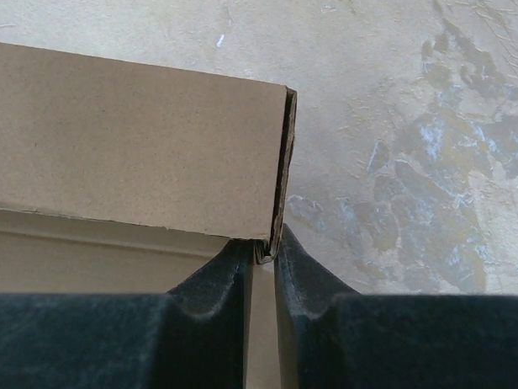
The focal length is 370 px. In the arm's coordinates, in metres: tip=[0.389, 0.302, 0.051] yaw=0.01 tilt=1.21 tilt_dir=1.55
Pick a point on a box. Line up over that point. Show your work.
Box: at (92, 165)
Going straight down, the gripper lands at: (262, 230)
Gap right in the picture ≈ -0.050 m
Gap up in the picture ≈ 0.006 m
Picture right, in the arm's axes = (cos(yaw), sin(yaw)) = (cos(0.01), sin(0.01)) = (1.000, 0.010)
Picture up, in the arm's axes = (-sin(yaw), cos(yaw)) = (-0.010, 1.000)
Move = gap right × picture right + gap up × picture up = -0.050 × (1.000, 0.010) + 0.006 × (-0.010, 1.000) = (-0.050, 0.005) m
Target = tip + move = (0.389, 0.302) + (-0.050, 0.005) = (0.339, 0.307) m
Length of the move = √((-0.050)² + 0.005²) = 0.050 m
Lined up already (within 0.02 m)? 0.050 ≥ 0.02, so no
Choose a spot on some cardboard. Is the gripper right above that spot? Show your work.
Cardboard: at (50, 132)
Going straight down, the gripper lands at: (262, 230)
Gap right in the picture ≈ -0.063 m
Gap up in the picture ≈ 0.016 m
Picture right, in the arm's axes = (cos(yaw), sin(yaw)) = (cos(0.01), sin(0.01)) = (1.000, 0.010)
Picture up, in the arm's axes = (-sin(yaw), cos(yaw)) = (-0.010, 1.000)
Move = gap right × picture right + gap up × picture up = -0.063 × (1.000, 0.010) + 0.016 × (-0.010, 1.000) = (-0.063, 0.015) m
Target = tip + move = (0.389, 0.302) + (-0.063, 0.015) = (0.326, 0.317) m
Length of the move = √((-0.063)² + 0.015²) = 0.065 m
Lined up (within 0.02 m)? 0.065 ≥ 0.02, so no
